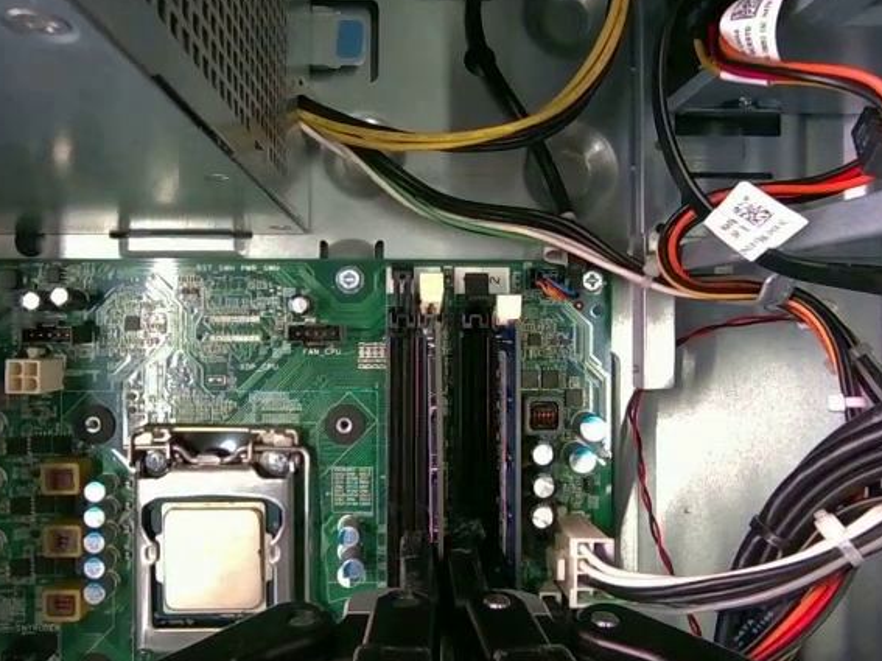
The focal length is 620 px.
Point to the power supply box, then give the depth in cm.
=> (94, 80), 6.9 cm
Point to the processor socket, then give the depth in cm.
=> (218, 548), 17.7 cm
